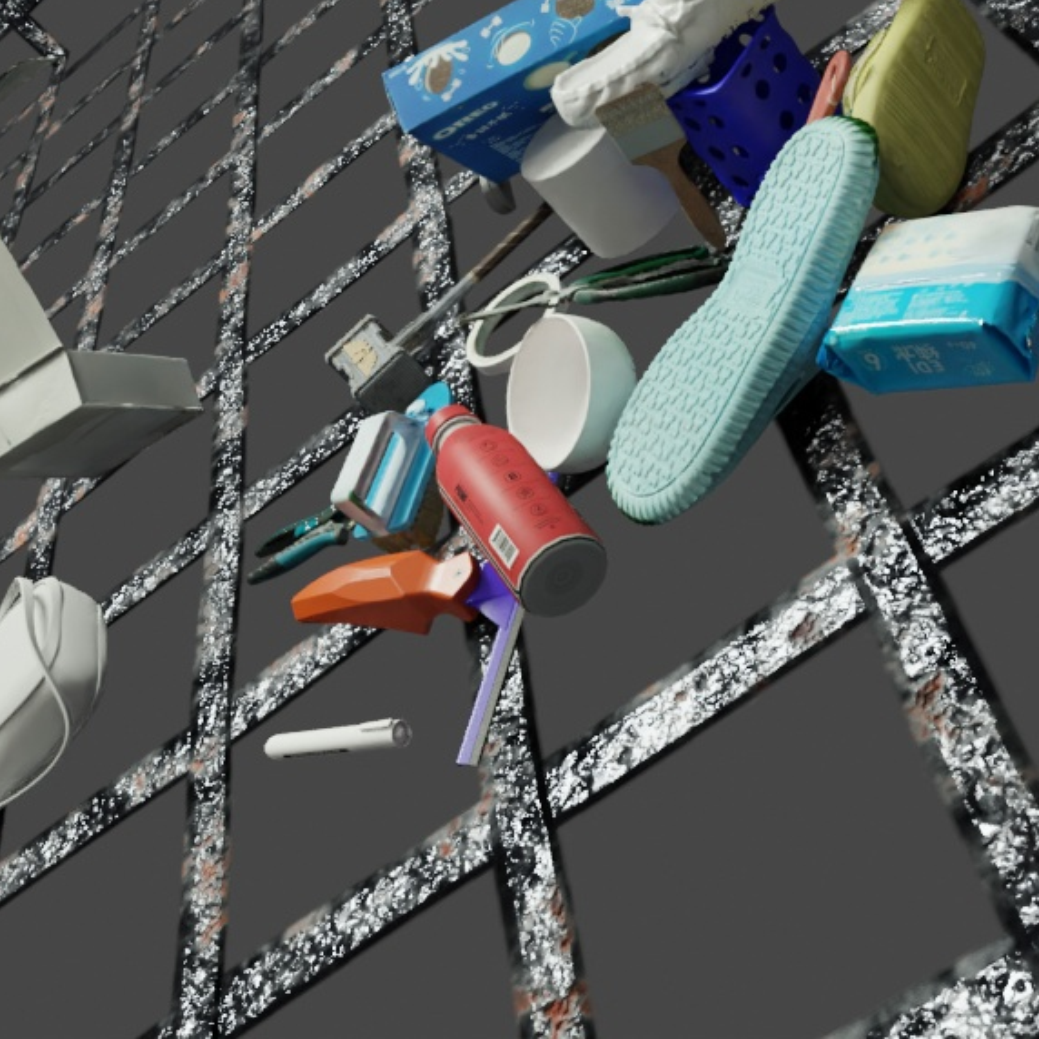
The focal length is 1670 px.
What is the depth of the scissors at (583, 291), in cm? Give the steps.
Opposite edges: (474, 312), (729, 261)
Real size parallel to the image plane ≈ 17.1 cm
Apparent size = √((729 − 474)² + (312 − 261)²) = 260 px
Depth = focal length × real size / apparent size = 1670 × 17.1 / 260 = 109.8 cm
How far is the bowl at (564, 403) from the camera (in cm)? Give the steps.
Opposite edges: (571, 314), (571, 474)
Real size parallel to the image plane ≈ 10.6 cm
Apparent size = 474 − 314 = 160 px
Depth = focal length × real size / apparent size = 1670 × 10.6 / 160 = 110.6 cm
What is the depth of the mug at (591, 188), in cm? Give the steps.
Opposite edges: (540, 127), (653, 240)
Real size parallel to the image plane ≈ 12.1 cm
Apparent size = √((653 − 540)² + (240 − 127)²) = 160 px
Depth = focal length × real size / apparent size = 1670 × 12.1 / 160 = 126.3 cm
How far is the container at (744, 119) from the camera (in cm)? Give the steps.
Opposite edges: (797, 45), (695, 155)
Real size parallel to the image plane ≈ 10.4 cm
Apparent size = √((797 − 695)² + (155 − 45)²) = 150 px
Depth = focal length × real size / apparent size = 1670 × 10.4 / 150 = 115.8 cm
